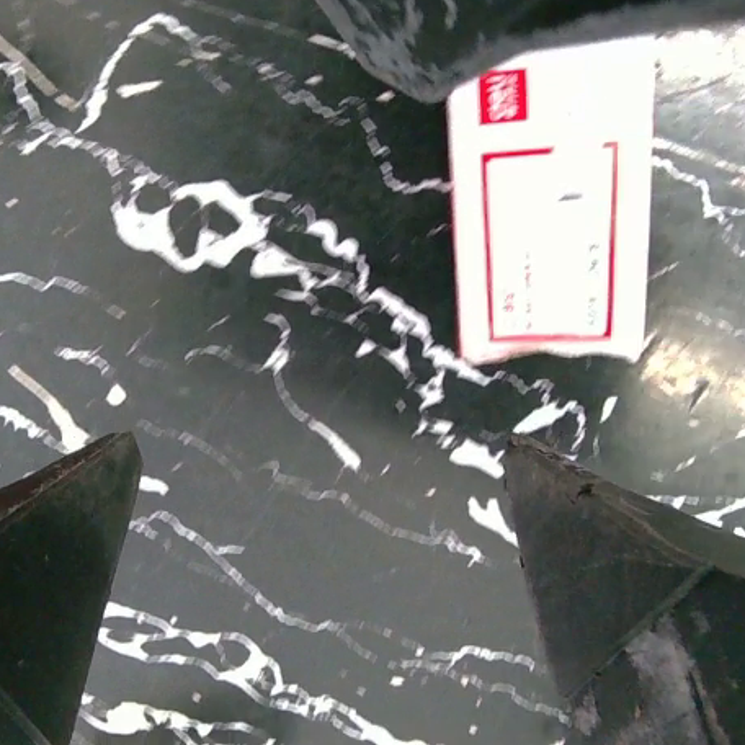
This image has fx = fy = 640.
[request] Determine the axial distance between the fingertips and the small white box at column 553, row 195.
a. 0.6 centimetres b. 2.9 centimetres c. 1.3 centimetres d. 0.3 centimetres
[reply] b
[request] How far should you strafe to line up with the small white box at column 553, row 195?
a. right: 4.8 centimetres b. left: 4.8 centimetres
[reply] a
